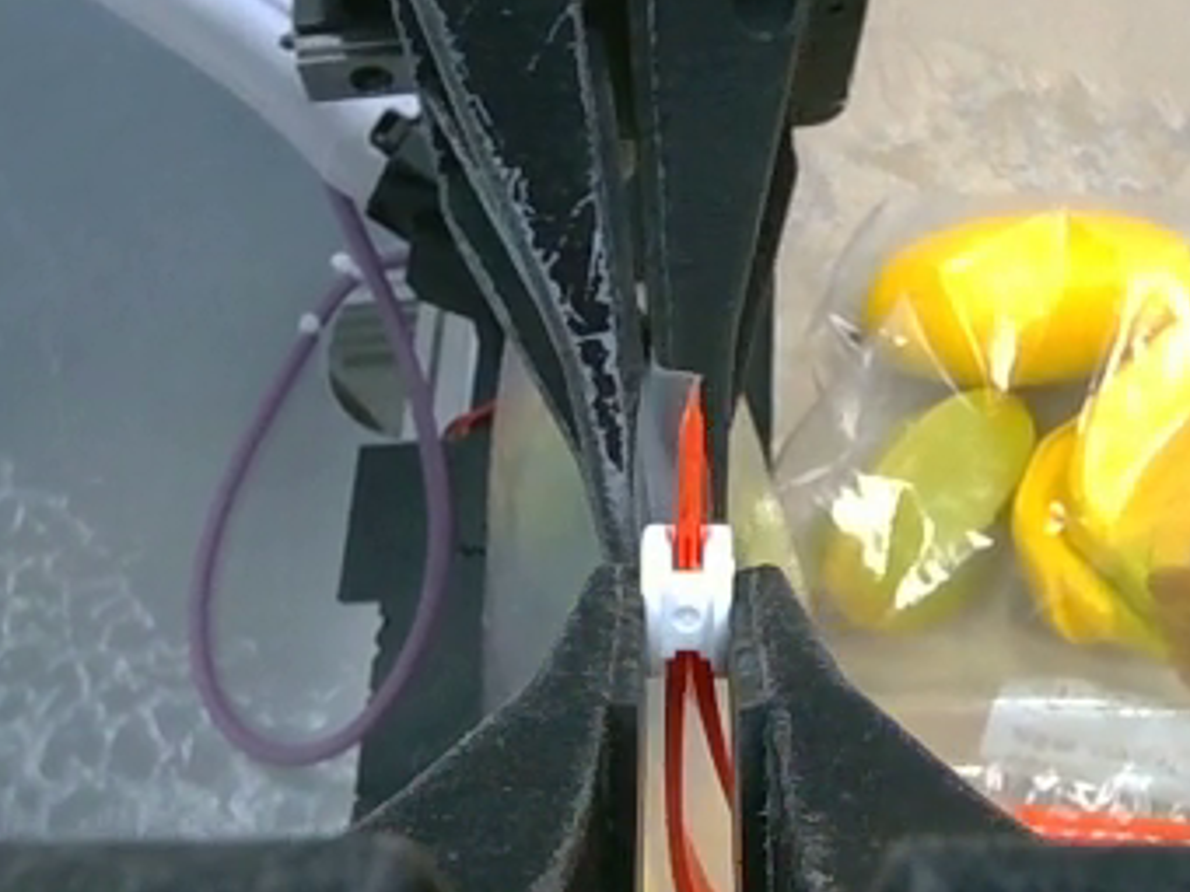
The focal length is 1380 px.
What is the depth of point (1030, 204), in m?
0.537
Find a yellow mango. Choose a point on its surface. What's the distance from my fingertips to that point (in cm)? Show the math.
Where the fingertips would meet: at (691, 591), depth ≈ 15.0 cm
Yellow mango: at (1030, 288), depth ≈ 43.4 cm
Forward = object depth - fingertip depth = 43.4 - 15.0 = 28.4 cm
Right of the fingertips ≈ 10.5 cm
Down from the fingertips ≈ -6.5 cm
Straight-line distance = √(forward² + right² + down²) = √(28.4² + 10.5² + (-6.5)²) = 31.0 cm
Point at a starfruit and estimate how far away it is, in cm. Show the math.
Position in the image: (918, 505)
Edge pixels: (838, 611), (1026, 413)
Size in pixels = √((1026 - 838)² + (611 - 413)²) = 273 px
Real size ≈ 8.9 cm
Distance from the camera = focal length · real size / size in pixels = 1380 · 8.9 / 273 = 45.0 cm
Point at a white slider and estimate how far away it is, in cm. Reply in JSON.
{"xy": [680, 585], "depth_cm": 13.3}
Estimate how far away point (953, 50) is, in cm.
57.8
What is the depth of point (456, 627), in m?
0.502
